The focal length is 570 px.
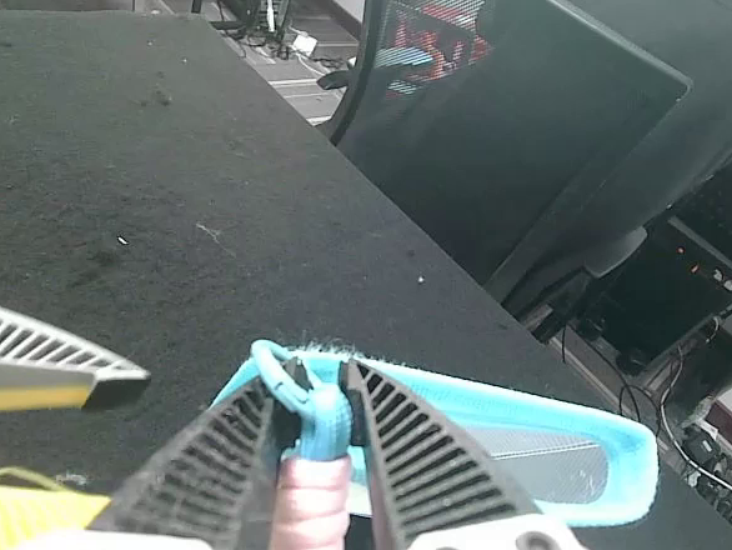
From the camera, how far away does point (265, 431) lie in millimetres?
106

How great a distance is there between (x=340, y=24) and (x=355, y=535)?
8.325 feet

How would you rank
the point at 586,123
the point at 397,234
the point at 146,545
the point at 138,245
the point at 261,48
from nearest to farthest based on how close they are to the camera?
the point at 146,545, the point at 138,245, the point at 397,234, the point at 586,123, the point at 261,48

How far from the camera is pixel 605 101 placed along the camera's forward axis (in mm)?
662

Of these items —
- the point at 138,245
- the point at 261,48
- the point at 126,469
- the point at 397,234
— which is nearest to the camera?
the point at 126,469

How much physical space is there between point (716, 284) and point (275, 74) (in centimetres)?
157.6

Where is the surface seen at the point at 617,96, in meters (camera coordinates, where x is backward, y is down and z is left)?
(-0.652, -0.203, -0.287)

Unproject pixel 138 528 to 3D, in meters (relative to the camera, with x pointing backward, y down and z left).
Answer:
(-0.081, 0.036, 0.033)

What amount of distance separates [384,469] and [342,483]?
26 mm

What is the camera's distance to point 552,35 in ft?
2.140

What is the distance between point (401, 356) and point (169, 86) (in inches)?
14.30

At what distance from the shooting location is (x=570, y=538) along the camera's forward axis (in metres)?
0.078

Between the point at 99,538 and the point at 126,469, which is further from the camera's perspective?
the point at 126,469

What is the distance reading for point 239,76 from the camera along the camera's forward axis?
62.6 cm

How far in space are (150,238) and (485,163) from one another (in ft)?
1.694

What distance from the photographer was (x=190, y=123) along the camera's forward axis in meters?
0.540

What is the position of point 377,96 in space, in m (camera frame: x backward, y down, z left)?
(-0.866, -0.272, -0.018)

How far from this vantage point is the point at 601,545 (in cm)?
38.4

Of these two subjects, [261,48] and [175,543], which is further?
[261,48]

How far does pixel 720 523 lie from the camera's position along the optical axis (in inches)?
17.19

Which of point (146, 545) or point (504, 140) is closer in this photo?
point (146, 545)

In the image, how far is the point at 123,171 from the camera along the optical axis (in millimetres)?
466

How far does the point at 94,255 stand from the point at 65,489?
0.168 m
